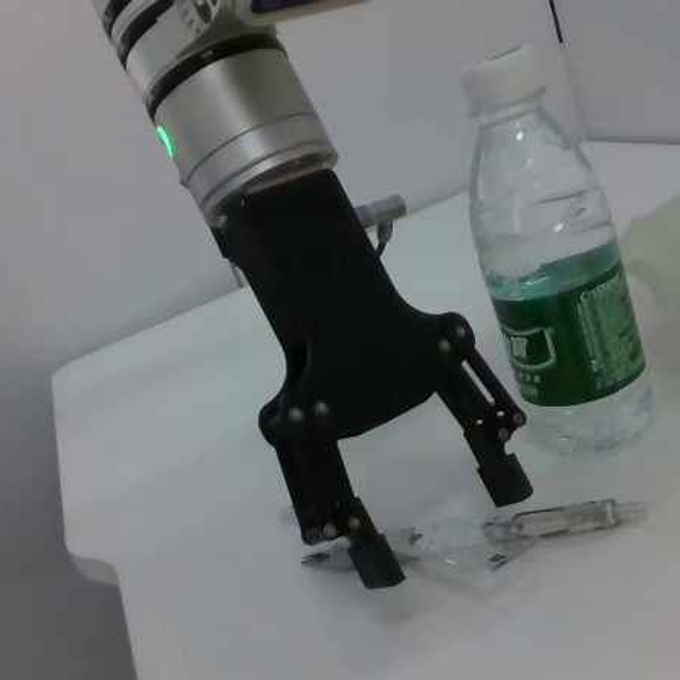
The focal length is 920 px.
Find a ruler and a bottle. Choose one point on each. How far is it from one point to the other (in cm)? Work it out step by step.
Ruler: at (448, 546), depth ≈ 38.7 cm
Bottle: at (552, 292), depth ≈ 39.0 cm
Gap across the image ≈ 11.5 cm
Depth gap = 39.0 - 38.7 = 0.3 cm
Distance = √(gap across the image² + depth gap²) = √(11.5² + 0.3²) = 11.5 cm
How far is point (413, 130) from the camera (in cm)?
95.9
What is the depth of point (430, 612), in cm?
36.2
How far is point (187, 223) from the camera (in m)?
0.91
